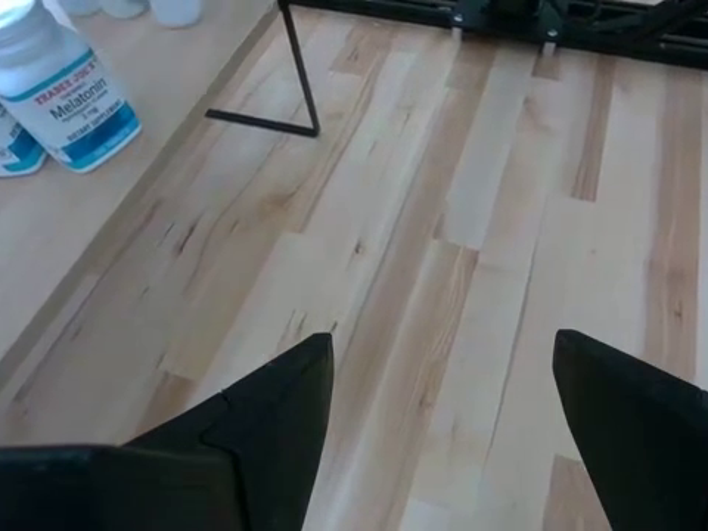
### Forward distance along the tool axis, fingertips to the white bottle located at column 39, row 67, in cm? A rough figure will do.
Around 15 cm forward.

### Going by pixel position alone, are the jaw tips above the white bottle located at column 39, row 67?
No.

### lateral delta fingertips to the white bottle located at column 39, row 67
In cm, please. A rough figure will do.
Something like 19 cm to the left.

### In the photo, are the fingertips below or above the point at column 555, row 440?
The fingertips appear above the point at column 555, row 440 in the photo.

